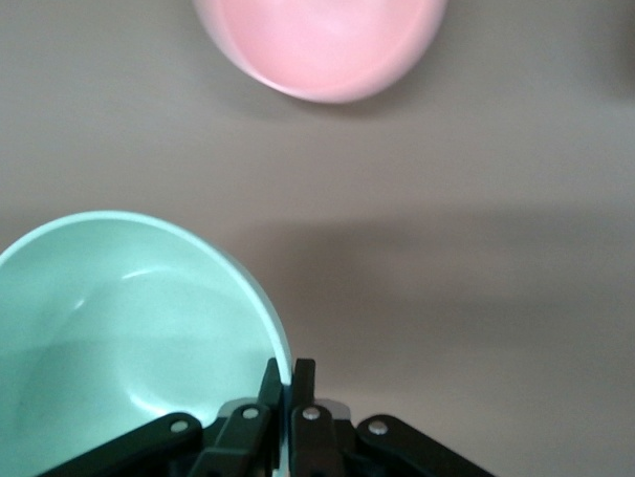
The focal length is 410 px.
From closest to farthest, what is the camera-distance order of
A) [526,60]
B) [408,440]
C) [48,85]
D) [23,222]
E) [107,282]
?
[408,440] → [107,282] → [526,60] → [48,85] → [23,222]

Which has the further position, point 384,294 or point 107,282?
point 384,294

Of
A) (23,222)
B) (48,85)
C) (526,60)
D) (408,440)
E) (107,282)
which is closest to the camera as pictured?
(408,440)

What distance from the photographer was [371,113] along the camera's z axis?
288 millimetres

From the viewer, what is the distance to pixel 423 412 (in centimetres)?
33.8

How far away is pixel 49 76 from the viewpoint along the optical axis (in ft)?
0.976

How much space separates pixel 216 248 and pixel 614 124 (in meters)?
0.290

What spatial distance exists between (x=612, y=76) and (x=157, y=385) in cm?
33.7

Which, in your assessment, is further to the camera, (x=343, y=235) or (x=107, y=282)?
(x=343, y=235)

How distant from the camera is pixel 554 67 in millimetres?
272

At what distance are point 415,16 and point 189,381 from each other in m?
0.234

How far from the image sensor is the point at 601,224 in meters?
0.294

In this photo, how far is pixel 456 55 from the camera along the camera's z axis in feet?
0.902

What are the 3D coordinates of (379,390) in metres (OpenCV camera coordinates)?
(0.052, 0.126, 0.336)

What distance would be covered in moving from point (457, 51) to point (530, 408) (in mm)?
285

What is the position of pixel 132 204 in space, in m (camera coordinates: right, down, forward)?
(-0.144, -0.026, 0.316)

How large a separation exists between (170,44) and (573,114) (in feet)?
0.946

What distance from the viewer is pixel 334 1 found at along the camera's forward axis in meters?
0.263

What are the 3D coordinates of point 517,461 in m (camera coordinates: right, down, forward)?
(0.171, 0.191, 0.343)

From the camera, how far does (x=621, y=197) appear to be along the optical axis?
0.288 m

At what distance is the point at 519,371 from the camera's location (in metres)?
0.324

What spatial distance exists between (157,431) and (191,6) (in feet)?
0.911

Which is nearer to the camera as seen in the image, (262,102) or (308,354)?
(262,102)
